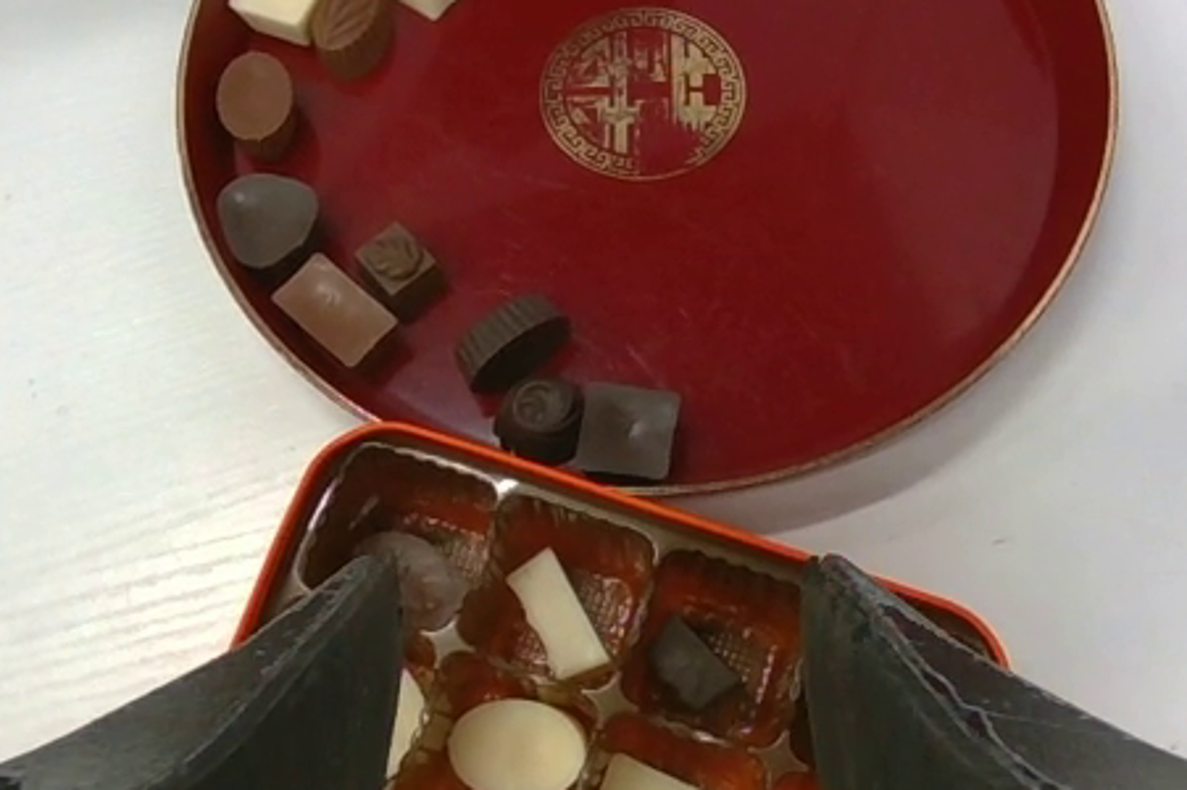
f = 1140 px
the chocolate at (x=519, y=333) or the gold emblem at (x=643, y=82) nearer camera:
the chocolate
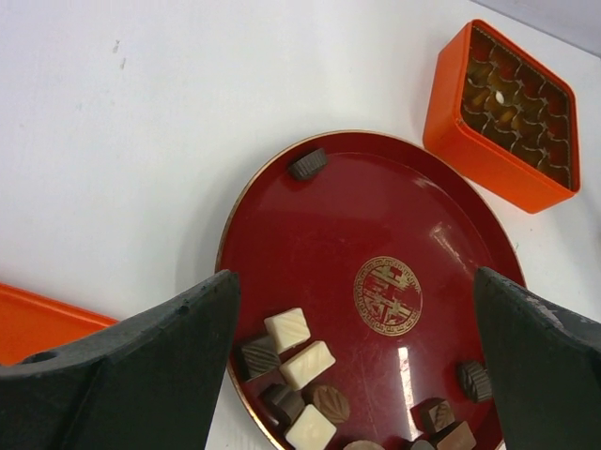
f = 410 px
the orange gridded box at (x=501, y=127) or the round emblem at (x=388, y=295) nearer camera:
the round emblem
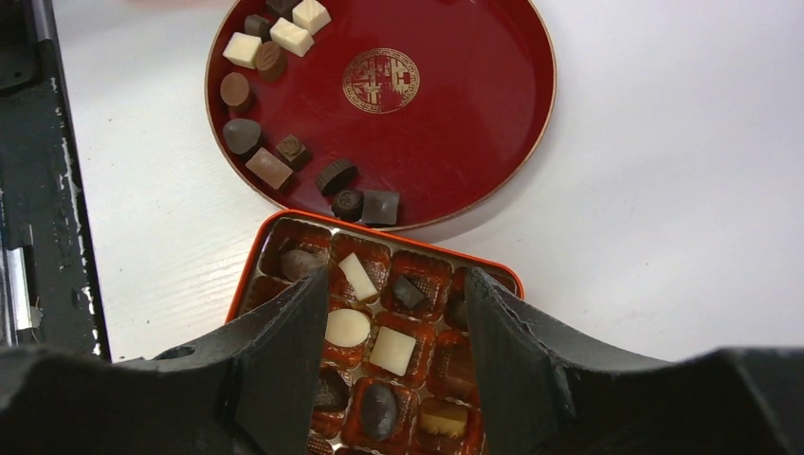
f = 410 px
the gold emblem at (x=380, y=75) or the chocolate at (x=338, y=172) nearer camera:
the chocolate
